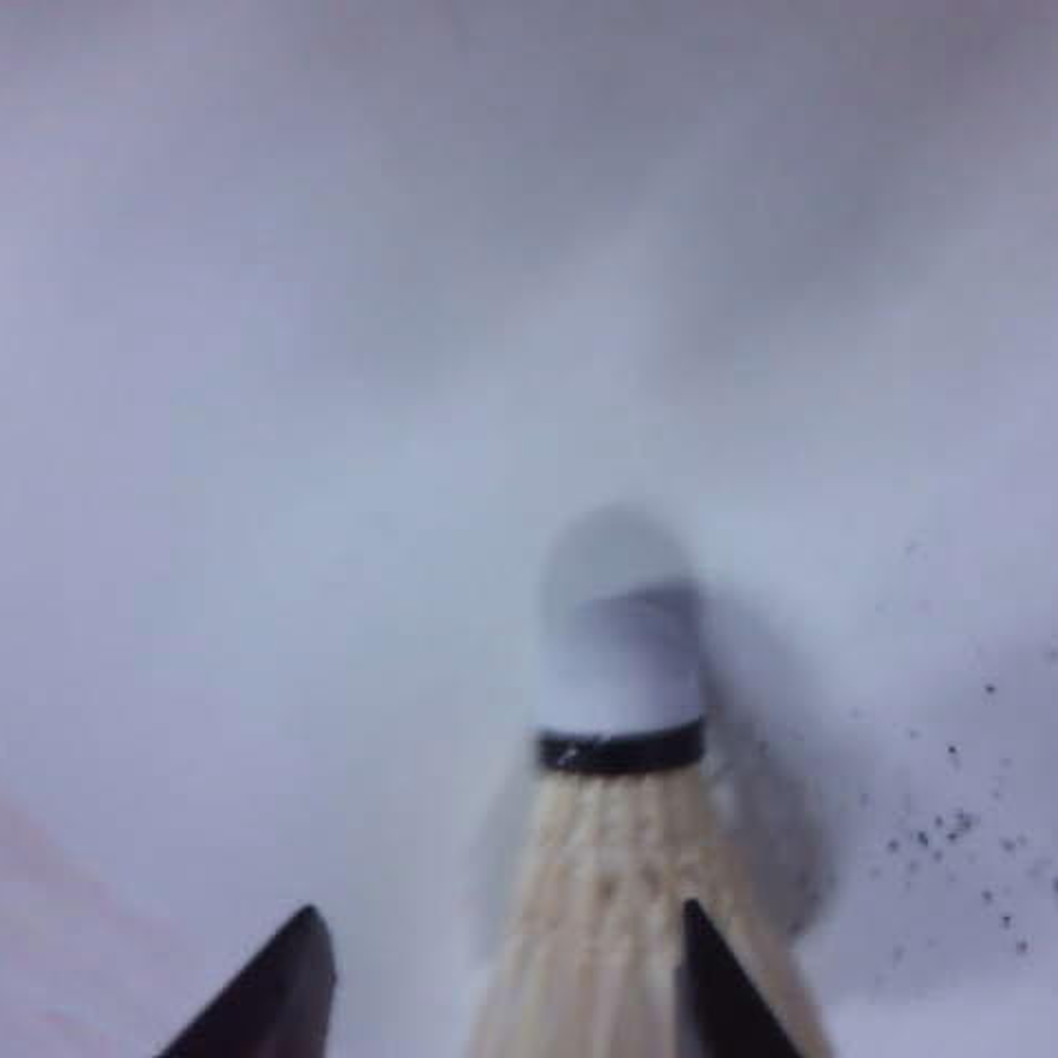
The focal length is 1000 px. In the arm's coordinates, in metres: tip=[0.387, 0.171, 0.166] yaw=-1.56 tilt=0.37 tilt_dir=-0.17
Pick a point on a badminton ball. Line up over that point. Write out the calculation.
Badminton ball: pixel (605, 682)
Where the gripper would land: (530, 652)
Gap right in the picture ~ 0.012 m
Gap up in the picture ~ -0.003 m
Picture right, in the arm's axes = (cos(yaw), sin(yaw)) = (cos(-1.56), sin(-1.56)) = (0.011, -1.000)
Picture up, in the arm's axes = (-sin(yaw), cos(yaw)) = (1.000, 0.011)
Move = gap right * picture right + gap up * picture up = 0.012 * (0.011, -1.000) + (-0.003) * (1.000, 0.011) = (-0.003, -0.012) m
New position = tip + move = (0.387, 0.171) + (-0.003, -0.012) = (0.384, 0.159) m
Distance to move = sqrt((-0.003)**2 + (-0.012)**2) = 0.012 m
Lined up already (within 0.02 m)? 0.012 < 0.02, so yes
